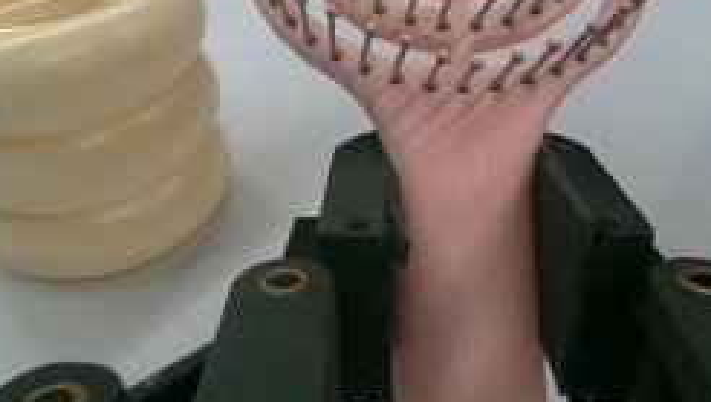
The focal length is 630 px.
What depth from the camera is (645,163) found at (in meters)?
0.289

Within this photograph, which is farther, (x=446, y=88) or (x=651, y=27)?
(x=651, y=27)

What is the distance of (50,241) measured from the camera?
22.5cm

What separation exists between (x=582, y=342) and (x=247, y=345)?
0.041 m

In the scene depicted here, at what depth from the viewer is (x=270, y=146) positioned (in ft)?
1.002

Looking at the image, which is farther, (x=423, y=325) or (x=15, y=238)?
(x=15, y=238)

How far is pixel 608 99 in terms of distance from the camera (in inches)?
12.96

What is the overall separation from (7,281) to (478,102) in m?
0.219

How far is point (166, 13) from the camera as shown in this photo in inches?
8.05

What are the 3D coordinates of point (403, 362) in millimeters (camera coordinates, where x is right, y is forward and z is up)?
(7, 91, -23)

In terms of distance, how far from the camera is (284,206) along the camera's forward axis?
272 millimetres

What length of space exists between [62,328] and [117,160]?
65 mm

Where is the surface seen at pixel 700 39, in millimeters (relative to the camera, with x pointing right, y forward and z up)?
(217, 376, 101)

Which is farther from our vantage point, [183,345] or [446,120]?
[183,345]

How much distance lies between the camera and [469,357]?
8.8 centimetres

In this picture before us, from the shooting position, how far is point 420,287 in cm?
9.1

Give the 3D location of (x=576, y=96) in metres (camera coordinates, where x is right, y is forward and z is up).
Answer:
(0.120, 0.331, 0.056)

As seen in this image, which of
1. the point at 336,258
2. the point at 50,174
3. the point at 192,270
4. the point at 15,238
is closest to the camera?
the point at 336,258

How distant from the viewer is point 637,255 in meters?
0.072

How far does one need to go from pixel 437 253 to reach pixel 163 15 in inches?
5.92

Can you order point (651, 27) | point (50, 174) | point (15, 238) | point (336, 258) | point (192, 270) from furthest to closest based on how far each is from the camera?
point (651, 27) → point (192, 270) → point (15, 238) → point (50, 174) → point (336, 258)

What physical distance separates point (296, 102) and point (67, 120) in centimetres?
15.1

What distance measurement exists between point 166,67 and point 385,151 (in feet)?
0.435
